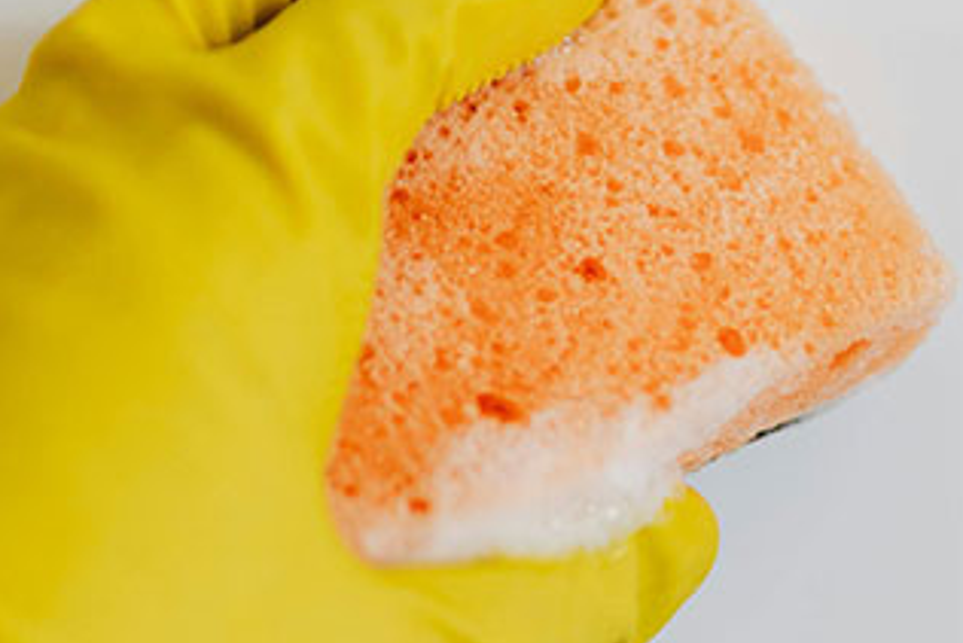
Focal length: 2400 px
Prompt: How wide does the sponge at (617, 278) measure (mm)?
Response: 64 millimetres

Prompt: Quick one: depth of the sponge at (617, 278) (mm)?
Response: 342 millimetres

